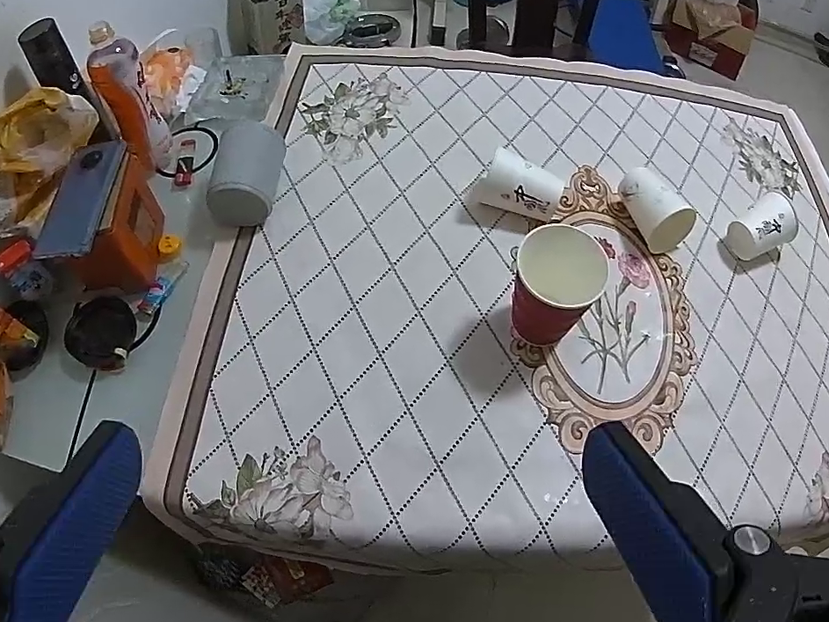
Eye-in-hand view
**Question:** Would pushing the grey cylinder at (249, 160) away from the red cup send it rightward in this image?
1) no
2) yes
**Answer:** 1)

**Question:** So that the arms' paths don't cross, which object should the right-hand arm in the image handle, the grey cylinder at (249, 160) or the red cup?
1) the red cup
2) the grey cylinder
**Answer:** 1)

